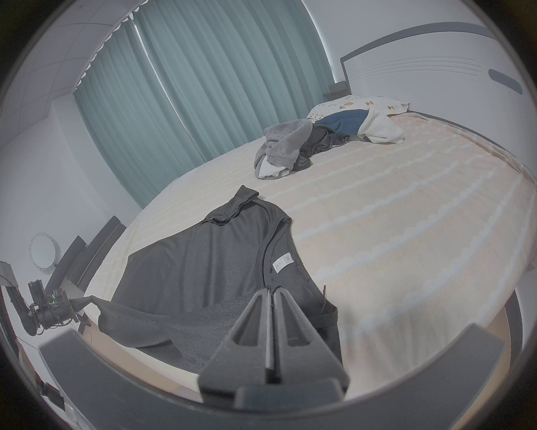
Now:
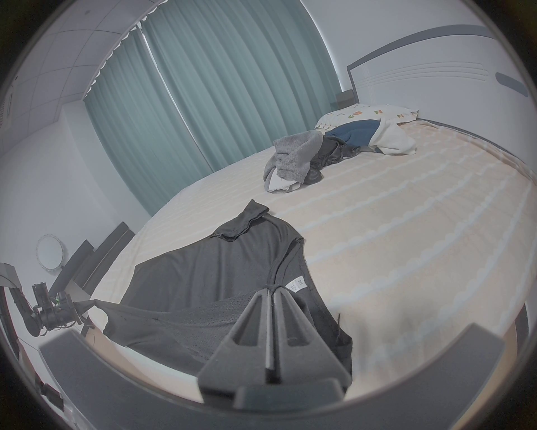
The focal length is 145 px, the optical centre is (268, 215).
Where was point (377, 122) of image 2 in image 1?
[366, 111]
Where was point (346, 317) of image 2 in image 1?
[331, 289]
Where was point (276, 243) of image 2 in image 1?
[265, 224]
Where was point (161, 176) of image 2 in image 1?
[152, 168]
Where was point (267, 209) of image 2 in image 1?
[256, 193]
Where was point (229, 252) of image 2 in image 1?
[220, 235]
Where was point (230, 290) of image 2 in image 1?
[221, 269]
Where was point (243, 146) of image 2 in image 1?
[235, 137]
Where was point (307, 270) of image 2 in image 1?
[294, 247]
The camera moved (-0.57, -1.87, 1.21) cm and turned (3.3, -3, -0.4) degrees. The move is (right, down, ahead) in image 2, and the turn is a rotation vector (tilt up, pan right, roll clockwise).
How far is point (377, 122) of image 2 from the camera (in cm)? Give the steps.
Match in image 1: (366, 111)
Lens distortion: too large to triangulate
Depth ≈ 33.3 cm
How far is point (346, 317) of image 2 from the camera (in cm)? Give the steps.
Match in image 1: (331, 289)
Lens distortion: too large to triangulate
Depth ≈ 13.3 cm
